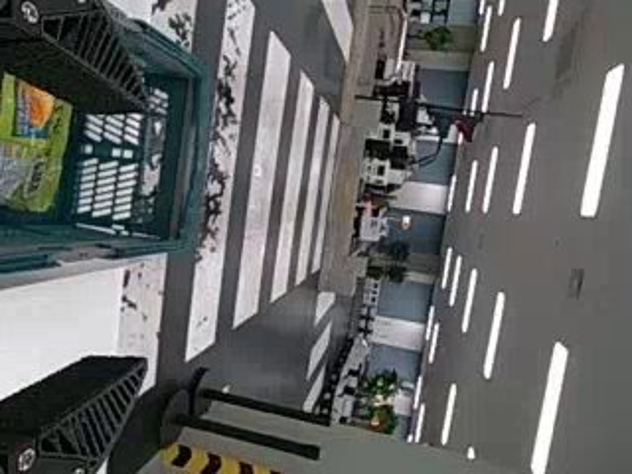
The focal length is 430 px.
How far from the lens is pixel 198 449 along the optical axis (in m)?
2.480

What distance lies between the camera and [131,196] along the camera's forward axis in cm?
48.4

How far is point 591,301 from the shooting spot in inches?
134.93

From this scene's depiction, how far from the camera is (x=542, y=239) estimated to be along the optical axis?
15.788 feet

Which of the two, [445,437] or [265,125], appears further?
[445,437]

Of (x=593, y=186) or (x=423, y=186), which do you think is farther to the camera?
(x=423, y=186)

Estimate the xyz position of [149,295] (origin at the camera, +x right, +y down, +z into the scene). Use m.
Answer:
(-0.810, 0.283, 2.061)

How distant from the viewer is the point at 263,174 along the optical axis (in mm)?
3416

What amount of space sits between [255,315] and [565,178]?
340.0 centimetres

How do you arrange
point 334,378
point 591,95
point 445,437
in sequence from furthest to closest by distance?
point 334,378 → point 445,437 → point 591,95

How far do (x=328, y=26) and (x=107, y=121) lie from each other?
15.693 feet

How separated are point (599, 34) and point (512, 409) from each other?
4.016 metres

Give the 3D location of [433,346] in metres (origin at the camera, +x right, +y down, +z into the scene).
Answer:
(3.270, 3.062, 12.006)

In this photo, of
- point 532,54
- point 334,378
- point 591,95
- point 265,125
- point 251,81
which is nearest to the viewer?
point 251,81

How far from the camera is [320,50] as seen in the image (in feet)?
14.977

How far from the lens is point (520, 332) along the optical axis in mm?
5065

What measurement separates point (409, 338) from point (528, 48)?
977.4cm

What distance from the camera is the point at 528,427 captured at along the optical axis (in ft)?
14.069

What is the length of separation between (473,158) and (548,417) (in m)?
7.920

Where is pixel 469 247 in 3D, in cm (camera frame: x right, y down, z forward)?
(335.5, 23.8, 945.9)

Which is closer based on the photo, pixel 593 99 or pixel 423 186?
pixel 593 99

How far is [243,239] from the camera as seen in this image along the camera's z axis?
3.219 metres

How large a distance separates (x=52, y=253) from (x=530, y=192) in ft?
19.875
